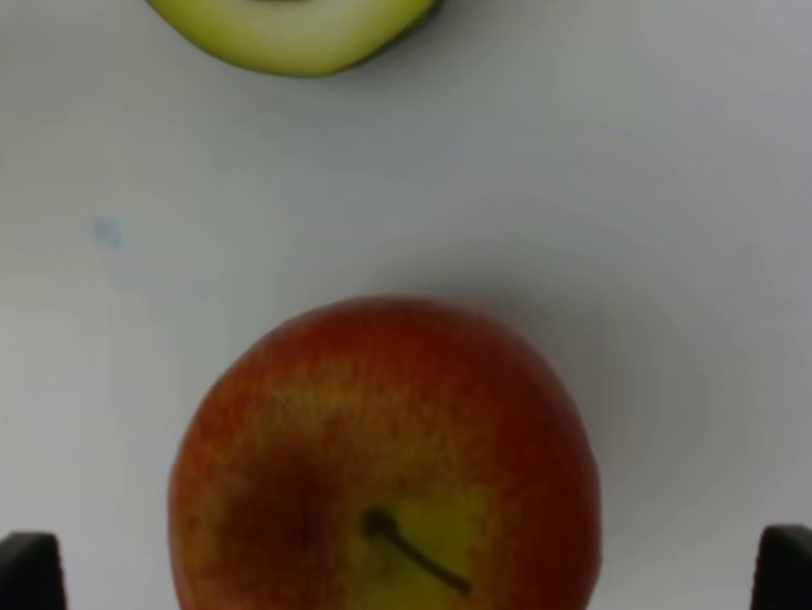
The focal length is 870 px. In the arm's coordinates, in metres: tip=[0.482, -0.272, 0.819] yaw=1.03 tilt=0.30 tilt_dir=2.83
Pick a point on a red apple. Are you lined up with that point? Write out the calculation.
Red apple: at (382, 500)
Spot straight below the gripper: (421, 532)
Gap right in the picture ≈ -0.006 m
Gap up in the picture ≈ 0.004 m
Picture right, in the arm's axes = (cos(yaw), sin(yaw)) = (cos(1.03), sin(1.03)) = (0.515, 0.857)
Picture up, in the arm's axes = (-sin(yaw), cos(yaw)) = (-0.857, 0.515)
Move = gap right · picture right + gap up · picture up = -0.006 · (0.515, 0.857) + 0.004 · (-0.857, 0.515) = (-0.007, -0.003) m
Goal = tip + move = (0.482, -0.272) + (-0.007, -0.003) = (0.475, -0.275) m
Distance to move = √((-0.007)² + (-0.003)²) = 0.008 m
Lined up (within 0.02 m)? 0.008 < 0.02, so yes
